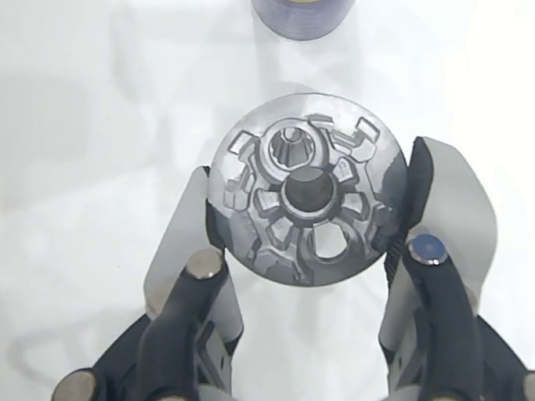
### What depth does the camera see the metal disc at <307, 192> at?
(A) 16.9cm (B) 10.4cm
(B)

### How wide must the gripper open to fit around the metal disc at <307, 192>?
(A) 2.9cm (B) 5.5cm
(B)

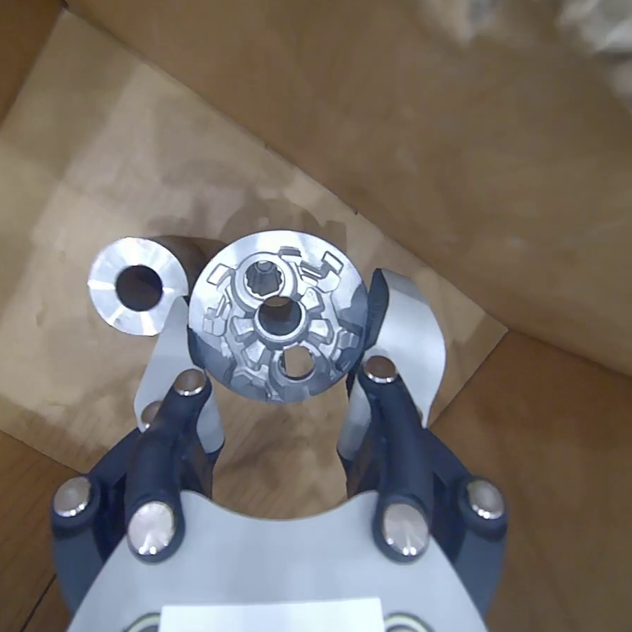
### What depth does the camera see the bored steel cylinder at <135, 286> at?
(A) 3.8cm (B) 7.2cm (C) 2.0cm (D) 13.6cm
(D)

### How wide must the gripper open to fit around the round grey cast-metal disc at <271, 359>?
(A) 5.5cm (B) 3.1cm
(A)

